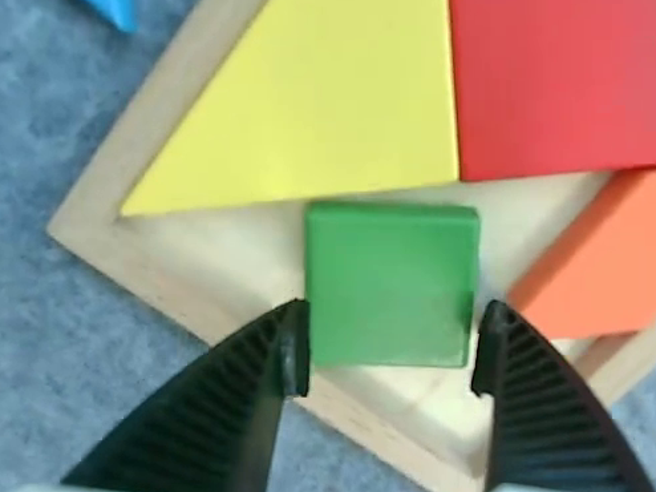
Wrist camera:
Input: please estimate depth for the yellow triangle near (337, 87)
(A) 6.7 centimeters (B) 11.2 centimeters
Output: (B) 11.2 centimeters
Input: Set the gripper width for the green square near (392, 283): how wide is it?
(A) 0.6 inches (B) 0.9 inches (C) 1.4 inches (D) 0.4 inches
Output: (C) 1.4 inches
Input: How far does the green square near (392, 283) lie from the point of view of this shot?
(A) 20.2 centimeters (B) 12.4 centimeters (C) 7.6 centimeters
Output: (B) 12.4 centimeters
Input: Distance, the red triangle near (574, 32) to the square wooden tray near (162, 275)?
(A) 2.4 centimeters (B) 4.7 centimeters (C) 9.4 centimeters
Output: (C) 9.4 centimeters
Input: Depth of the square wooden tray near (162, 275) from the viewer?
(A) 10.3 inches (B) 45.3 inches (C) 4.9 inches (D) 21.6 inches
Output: (C) 4.9 inches
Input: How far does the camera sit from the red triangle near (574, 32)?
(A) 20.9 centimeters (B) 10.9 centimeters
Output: (B) 10.9 centimeters
